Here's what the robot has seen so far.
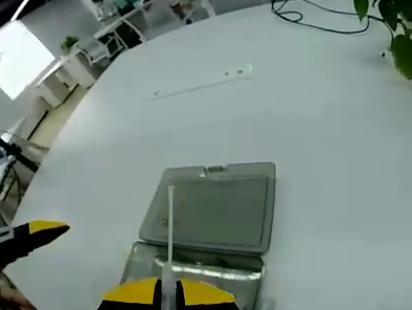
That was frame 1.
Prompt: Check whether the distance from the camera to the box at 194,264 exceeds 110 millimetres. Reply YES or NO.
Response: YES.

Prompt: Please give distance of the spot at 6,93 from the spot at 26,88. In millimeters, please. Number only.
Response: 495

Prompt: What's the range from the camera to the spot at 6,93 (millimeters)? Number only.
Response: 3118

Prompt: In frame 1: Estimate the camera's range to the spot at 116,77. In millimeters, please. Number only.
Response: 838

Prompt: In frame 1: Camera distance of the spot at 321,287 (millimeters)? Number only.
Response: 181

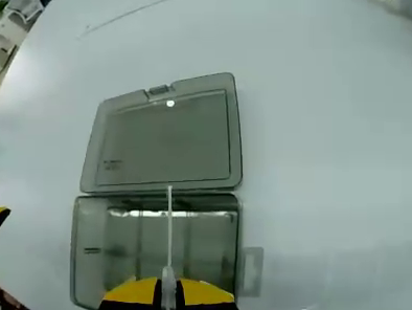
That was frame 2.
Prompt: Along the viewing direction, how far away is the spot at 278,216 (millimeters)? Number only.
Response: 183

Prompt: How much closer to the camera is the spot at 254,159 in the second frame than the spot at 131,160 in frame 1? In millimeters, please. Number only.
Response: 224

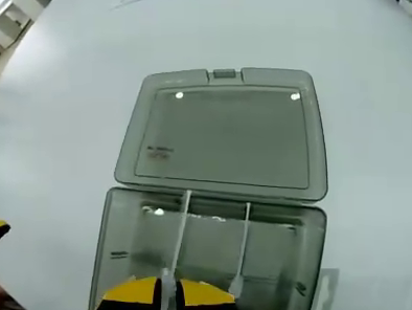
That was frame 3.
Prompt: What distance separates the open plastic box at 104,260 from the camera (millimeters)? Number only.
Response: 143

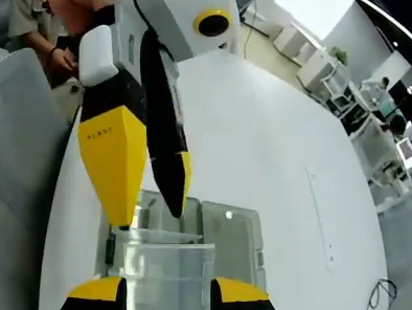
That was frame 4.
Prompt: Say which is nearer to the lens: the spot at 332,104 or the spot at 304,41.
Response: spot at 332,104

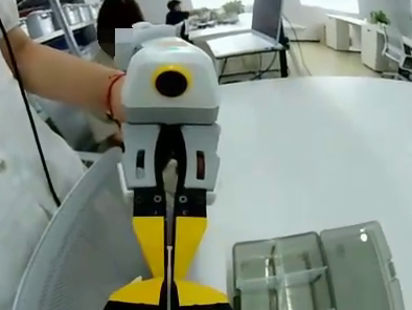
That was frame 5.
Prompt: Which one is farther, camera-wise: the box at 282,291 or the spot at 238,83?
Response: spot at 238,83

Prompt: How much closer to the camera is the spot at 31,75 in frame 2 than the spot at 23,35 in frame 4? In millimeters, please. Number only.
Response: 65

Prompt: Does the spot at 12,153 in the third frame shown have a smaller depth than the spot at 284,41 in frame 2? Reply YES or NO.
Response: NO.

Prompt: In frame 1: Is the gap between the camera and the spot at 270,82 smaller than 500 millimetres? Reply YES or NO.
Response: YES.

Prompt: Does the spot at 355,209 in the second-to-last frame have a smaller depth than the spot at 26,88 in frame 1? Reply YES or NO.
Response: YES.

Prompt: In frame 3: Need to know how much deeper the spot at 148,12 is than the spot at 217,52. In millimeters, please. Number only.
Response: 72

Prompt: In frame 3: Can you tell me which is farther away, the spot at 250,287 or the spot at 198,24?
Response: spot at 198,24

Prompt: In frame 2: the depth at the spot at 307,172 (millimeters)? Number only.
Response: 189

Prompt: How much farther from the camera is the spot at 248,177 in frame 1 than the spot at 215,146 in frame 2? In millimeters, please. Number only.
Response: 86

